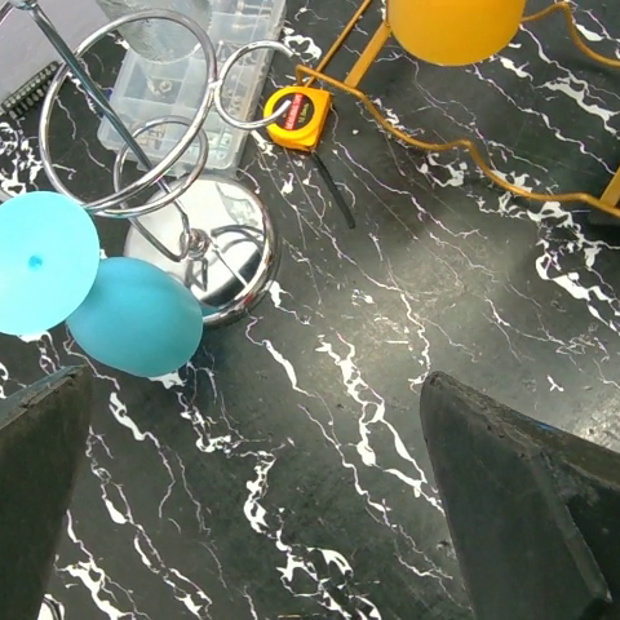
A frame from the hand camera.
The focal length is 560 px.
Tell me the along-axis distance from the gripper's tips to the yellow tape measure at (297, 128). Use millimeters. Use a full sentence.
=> The remaining forward travel before the fingers are even with the yellow tape measure at (297, 128) is 381 mm.
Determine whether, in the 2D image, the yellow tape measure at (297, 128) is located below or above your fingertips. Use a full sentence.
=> The yellow tape measure at (297, 128) appears above the fingertips in the 2D image.
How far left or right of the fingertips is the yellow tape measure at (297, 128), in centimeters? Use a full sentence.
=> The TCP must translate sideways to align with the yellow tape measure at (297, 128), by 3.5 cm to the right.
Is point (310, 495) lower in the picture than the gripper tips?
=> Yes.
